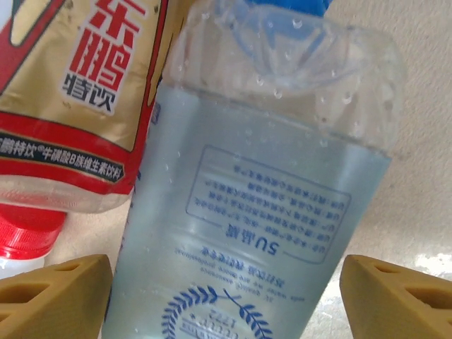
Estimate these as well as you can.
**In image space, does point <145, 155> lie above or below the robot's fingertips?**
above

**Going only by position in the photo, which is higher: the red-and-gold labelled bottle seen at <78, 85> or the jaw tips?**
the red-and-gold labelled bottle seen at <78, 85>

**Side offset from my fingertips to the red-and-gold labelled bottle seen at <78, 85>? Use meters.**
left by 0.034 meters

